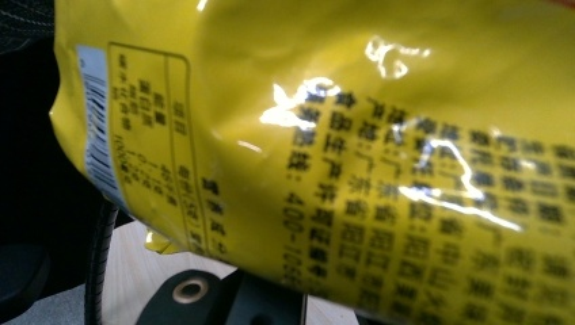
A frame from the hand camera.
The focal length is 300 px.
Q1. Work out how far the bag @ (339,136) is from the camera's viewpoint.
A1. 5.1 centimetres

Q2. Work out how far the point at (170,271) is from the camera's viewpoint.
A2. 27.3 centimetres

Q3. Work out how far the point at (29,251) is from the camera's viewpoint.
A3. 25.9 centimetres

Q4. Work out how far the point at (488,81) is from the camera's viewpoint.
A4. 5.1 centimetres

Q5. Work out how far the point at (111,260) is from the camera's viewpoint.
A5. 29.5 centimetres

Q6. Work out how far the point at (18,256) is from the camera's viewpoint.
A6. 25.2 centimetres

